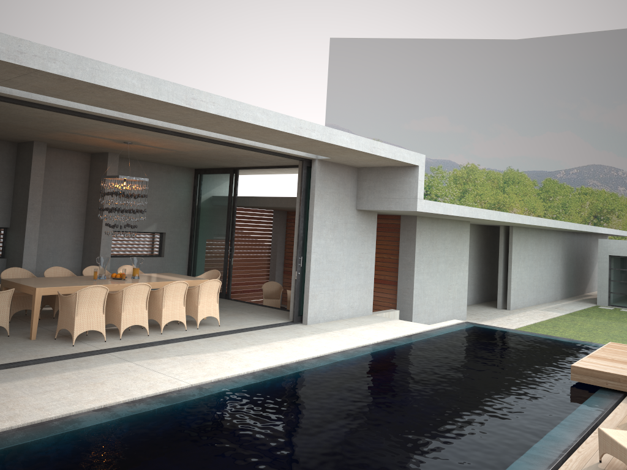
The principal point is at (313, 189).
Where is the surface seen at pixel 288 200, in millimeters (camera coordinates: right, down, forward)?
(-600, 262, 13086)

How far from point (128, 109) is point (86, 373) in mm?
3278

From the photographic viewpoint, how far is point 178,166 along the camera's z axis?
549 inches

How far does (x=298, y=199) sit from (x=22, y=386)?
6.14 m

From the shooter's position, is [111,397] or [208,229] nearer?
[111,397]

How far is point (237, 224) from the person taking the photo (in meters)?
16.2

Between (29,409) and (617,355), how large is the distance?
793 cm

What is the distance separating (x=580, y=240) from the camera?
26.4 meters

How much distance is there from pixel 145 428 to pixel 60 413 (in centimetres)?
91

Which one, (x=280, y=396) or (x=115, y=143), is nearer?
(x=280, y=396)

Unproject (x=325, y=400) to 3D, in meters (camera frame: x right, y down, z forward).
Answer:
(0.13, 2.36, 6.06)

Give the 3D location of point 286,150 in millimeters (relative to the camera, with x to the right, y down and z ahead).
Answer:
(-507, -722, 10070)

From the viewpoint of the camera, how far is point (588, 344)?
10232mm

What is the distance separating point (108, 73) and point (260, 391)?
392 cm

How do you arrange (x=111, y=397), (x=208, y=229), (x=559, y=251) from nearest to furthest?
(x=111, y=397) < (x=208, y=229) < (x=559, y=251)

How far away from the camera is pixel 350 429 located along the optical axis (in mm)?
5232

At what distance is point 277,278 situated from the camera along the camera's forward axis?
16.9 m

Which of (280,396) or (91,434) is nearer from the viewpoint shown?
(91,434)

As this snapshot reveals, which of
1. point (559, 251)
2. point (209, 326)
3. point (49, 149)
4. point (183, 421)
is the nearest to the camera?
point (183, 421)

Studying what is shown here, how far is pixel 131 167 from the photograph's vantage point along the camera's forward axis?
42.6 feet

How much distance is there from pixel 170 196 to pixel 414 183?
21.0 feet

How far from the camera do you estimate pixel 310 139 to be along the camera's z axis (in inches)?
332

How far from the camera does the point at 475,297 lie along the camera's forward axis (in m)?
20.4
